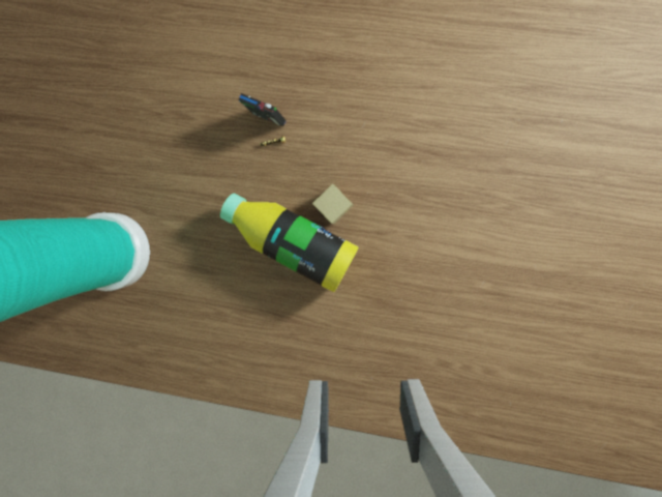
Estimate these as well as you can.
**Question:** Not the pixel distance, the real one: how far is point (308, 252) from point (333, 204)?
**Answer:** 5.9 cm

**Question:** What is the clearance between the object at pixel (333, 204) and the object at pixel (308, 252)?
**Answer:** 0.9 cm

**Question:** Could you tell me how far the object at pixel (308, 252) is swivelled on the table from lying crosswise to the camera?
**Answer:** 28 deg

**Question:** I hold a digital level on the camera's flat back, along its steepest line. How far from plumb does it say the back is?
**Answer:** 83 deg

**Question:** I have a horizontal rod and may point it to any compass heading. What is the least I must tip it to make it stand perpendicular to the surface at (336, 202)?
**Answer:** 90 deg

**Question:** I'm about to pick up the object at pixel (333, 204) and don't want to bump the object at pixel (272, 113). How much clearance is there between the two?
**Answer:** 8.8 cm

